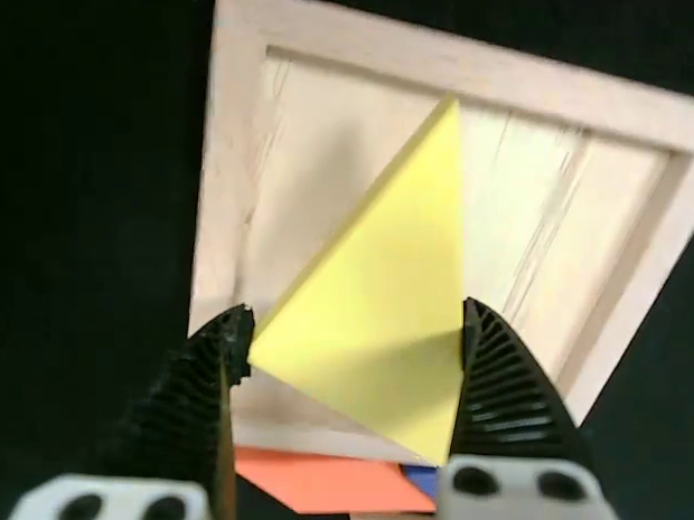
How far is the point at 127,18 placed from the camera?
0.108 metres

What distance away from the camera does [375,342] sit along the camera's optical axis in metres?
0.113

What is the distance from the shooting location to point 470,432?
0.283 ft

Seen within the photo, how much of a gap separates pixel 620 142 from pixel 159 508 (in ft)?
0.433

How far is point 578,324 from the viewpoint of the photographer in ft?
0.535

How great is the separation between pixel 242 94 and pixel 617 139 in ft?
0.312

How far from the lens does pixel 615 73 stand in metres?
0.131

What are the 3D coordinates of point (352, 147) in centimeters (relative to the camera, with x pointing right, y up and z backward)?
(0.1, 2.8, -12.5)

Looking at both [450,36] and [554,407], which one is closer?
[554,407]

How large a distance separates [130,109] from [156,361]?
74mm

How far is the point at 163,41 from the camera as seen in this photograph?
0.112m

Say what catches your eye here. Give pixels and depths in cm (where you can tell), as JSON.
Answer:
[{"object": "square wooden tray", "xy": [437, 60], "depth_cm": 11.7}, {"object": "yellow triangle", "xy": [392, 272]}]

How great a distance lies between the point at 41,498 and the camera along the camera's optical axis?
0.073 m

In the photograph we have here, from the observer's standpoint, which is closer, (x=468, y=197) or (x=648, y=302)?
(x=468, y=197)

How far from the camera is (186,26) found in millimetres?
111

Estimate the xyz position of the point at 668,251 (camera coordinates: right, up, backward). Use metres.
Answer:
(0.092, 0.003, -0.148)

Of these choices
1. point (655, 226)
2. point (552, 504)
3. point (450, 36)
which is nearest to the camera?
point (552, 504)

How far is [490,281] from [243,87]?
8.8 centimetres
